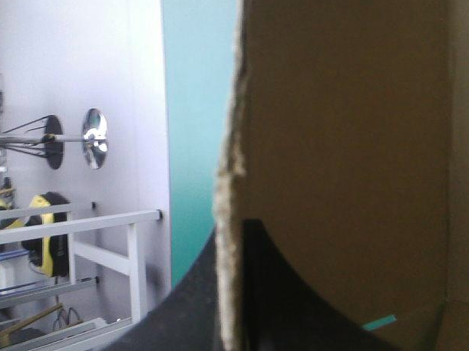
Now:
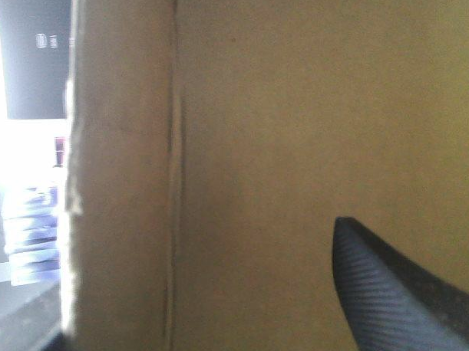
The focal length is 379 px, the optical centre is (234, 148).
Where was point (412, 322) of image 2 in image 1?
on the gripper
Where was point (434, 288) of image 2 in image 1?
on the gripper
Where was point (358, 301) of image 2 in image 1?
on the gripper
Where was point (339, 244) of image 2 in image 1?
on the gripper
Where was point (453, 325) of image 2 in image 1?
on the gripper
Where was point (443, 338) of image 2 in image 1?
on the gripper
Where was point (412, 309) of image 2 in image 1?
on the gripper
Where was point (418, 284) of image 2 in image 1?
on the gripper
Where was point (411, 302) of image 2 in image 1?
on the gripper
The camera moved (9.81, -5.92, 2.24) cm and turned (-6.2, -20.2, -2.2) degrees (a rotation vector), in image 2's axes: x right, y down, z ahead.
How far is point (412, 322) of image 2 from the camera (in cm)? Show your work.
Match in image 1: it moves with the camera, so can't triangulate
Depth by eye ≈ 7.0 cm
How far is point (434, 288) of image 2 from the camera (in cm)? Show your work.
Match in image 1: it moves with the camera, so can't triangulate
Depth by eye ≈ 7.7 cm
